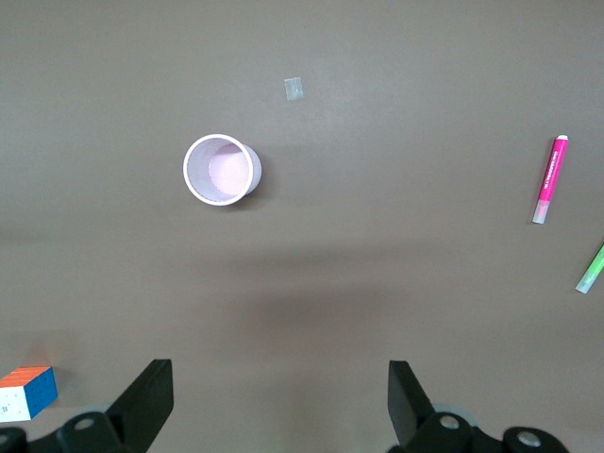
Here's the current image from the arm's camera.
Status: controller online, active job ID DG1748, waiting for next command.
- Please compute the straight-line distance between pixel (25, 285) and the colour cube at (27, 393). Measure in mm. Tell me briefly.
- ~169 millimetres
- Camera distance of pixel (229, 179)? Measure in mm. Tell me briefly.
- Looks like 546 millimetres.
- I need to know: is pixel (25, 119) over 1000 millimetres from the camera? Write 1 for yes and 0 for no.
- 0
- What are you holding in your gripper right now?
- Nothing, the gripper is empty.
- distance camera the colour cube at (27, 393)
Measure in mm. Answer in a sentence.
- It's 569 millimetres away.
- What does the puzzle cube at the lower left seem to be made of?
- It seems to be made of plastic.
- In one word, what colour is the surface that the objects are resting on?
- Grey
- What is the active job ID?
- The job ID is DG1748.
